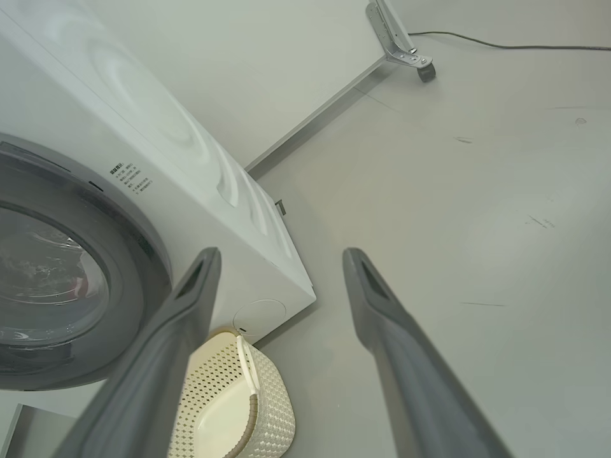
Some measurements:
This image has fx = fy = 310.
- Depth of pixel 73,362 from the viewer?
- 469mm
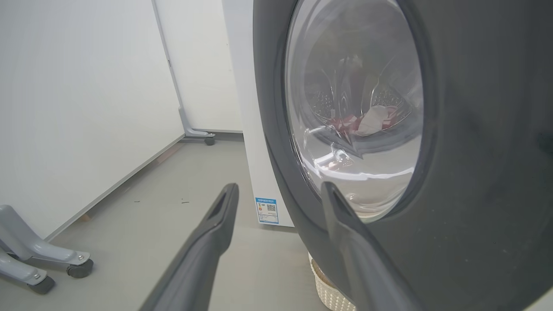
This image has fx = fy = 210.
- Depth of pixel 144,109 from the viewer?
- 1002mm
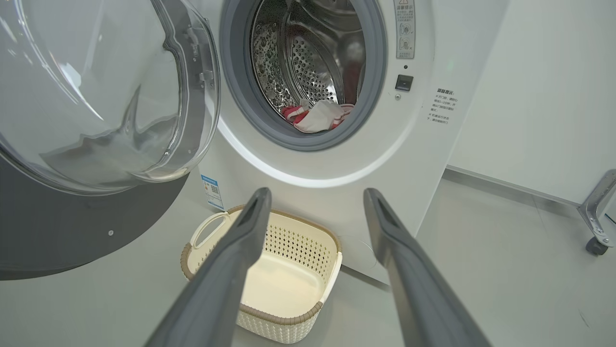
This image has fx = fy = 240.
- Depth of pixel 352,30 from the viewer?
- 632mm
